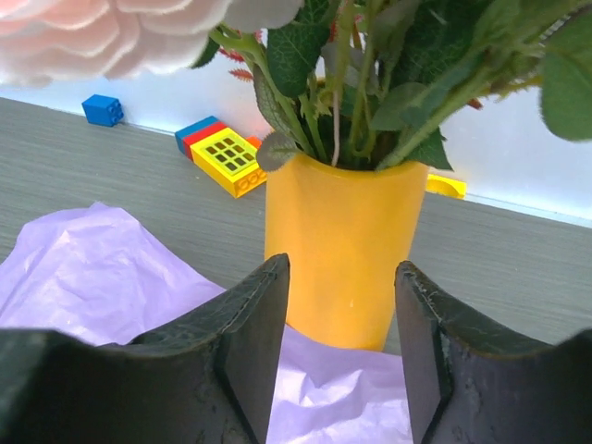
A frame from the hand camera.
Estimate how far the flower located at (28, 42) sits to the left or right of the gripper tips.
left 5.3 cm

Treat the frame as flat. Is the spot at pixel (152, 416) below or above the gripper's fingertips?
below

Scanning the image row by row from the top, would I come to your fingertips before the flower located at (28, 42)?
no

